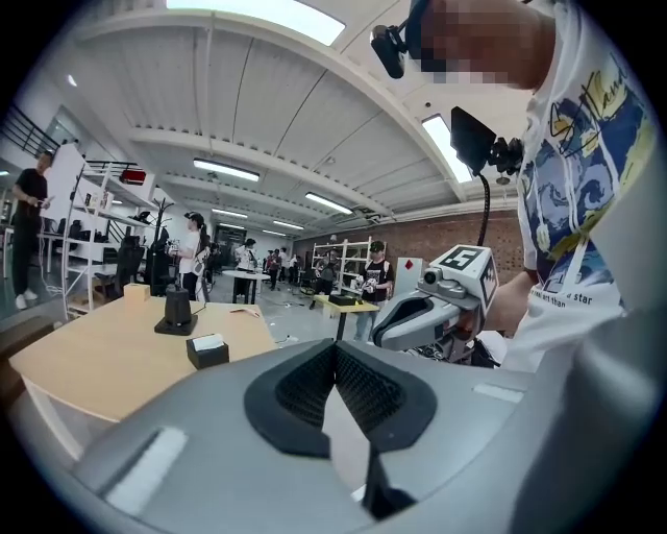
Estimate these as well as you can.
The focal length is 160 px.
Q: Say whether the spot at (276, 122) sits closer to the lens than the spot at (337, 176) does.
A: Yes.
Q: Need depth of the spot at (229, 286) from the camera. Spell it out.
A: Four hundred thirty-nine centimetres.
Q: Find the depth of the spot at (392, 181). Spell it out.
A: Two hundred sixty-seven centimetres.
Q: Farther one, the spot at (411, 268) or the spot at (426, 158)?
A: The spot at (411, 268).
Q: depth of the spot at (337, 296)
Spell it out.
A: One hundred seventy-two centimetres.
